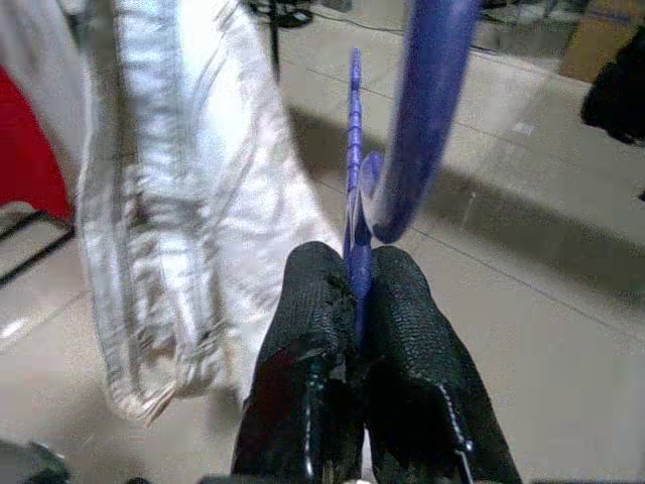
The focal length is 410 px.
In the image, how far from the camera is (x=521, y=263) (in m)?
0.987

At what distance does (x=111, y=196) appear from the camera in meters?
0.292

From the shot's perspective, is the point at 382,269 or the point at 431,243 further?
the point at 431,243

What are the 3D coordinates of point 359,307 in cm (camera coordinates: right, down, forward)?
(0.7, 1.2, 7.6)

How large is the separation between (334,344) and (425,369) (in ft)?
0.044

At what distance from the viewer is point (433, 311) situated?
70mm

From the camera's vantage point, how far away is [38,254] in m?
0.968

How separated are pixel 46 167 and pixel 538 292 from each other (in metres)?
1.127

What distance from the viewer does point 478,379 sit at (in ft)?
0.205

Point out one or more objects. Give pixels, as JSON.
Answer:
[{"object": "thin purple wire", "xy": [355, 202]}]

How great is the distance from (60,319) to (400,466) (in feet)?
3.297

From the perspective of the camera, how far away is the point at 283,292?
0.248ft

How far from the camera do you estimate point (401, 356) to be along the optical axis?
0.061 meters

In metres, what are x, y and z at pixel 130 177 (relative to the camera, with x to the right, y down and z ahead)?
(-0.138, -0.045, 0.295)

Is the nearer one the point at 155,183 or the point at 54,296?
the point at 155,183

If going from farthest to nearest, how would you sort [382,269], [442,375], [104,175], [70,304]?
[70,304], [104,175], [382,269], [442,375]

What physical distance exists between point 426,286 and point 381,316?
14 mm

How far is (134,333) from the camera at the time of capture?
0.339m
